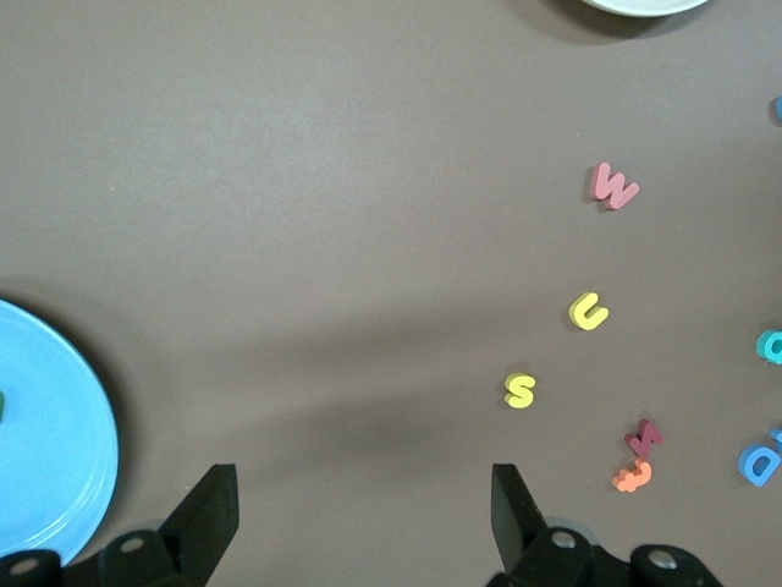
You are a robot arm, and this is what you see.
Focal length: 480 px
How far off is the blue plate at column 58, row 428 from the hand's fingertips? (in centimeters)
23.8 cm

